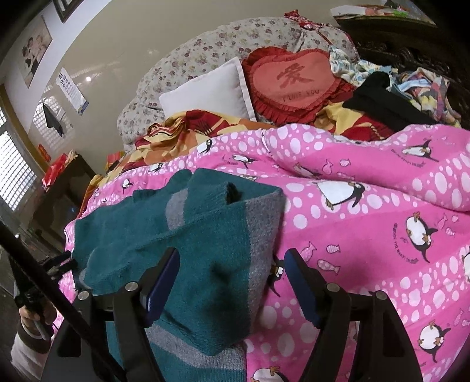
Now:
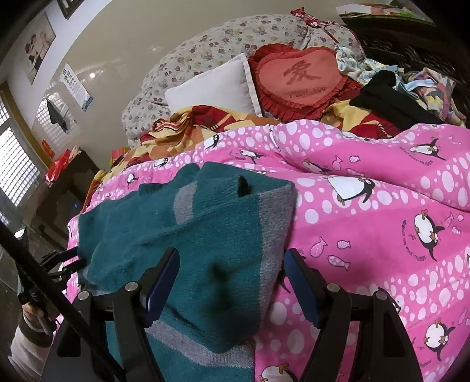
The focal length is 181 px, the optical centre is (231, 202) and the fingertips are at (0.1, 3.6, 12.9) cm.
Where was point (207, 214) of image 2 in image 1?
[196, 221]
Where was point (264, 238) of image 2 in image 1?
[252, 243]
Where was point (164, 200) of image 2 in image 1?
[157, 206]
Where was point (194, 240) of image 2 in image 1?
[185, 246]
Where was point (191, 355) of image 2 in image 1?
[185, 358]
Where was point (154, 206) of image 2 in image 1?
[148, 212]
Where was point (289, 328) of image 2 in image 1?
[279, 332]
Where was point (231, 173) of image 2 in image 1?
[221, 179]
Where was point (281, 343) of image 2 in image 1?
[271, 346]
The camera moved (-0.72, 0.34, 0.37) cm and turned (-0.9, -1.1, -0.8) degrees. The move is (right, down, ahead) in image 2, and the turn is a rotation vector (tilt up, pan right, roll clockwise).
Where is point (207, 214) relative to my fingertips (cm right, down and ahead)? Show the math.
Match in image 1: (196, 221)
Lens distortion: small
Corrected for the turn = (196, 221) rotated by (0.9, 1.1, 0.8) degrees = (199, 218)
Disparity in x = 199 - 207 = -8 px, too small to triangulate
Depth by eye ~ 15.9 cm
Right of the camera = (x - centre x) * depth / focal length = (207 - 231) * 15.9 / 181 = -2.1 cm
Down from the camera = (y - centre y) * depth / focal length = (214 - 202) * 15.9 / 181 = 1.1 cm
Offset = (right, down, depth) - fingertips = (-2.1, 1.1, 15.9) - (0.1, 3.6, 12.9) = (-2.2, -2.5, 3.0) cm
Would the fingertips close on that exact spot? no
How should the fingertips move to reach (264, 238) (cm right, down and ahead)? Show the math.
Match in image 1: (252, 243)
Lens distortion: small
Corrected for the turn = (252, 243) rotated by (0.9, 1.1, 0.8) degrees = (255, 240)
Disparity in x = 255 - 264 = -9 px, too small to triangulate
Depth by eye ~ 14.9 cm
Right of the camera = (x - centre x) * depth / focal length = (264 - 231) * 14.9 / 181 = 2.7 cm
Down from the camera = (y - centre y) * depth / focal length = (238 - 202) * 14.9 / 181 = 3.0 cm
Offset = (right, down, depth) - fingertips = (2.7, 3.0, 14.9) - (0.1, 3.6, 12.9) = (2.6, -0.6, 2.0) cm
Would the fingertips close on that exact spot? no
